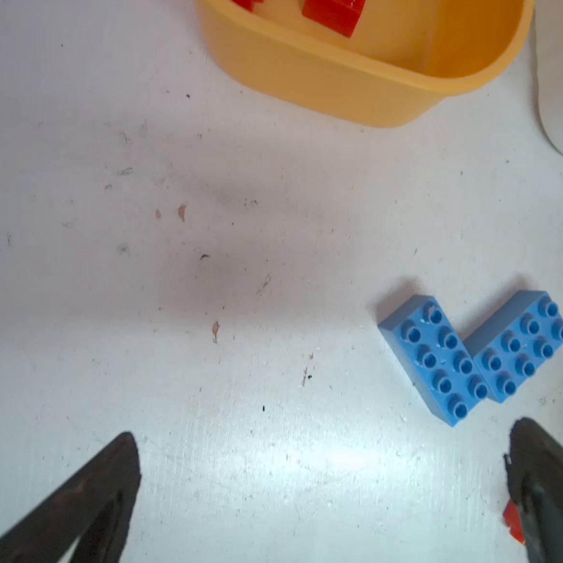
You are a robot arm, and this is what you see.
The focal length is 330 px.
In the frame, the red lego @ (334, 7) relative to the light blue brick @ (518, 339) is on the left.
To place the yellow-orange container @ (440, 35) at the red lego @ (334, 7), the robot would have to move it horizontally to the left in the image.
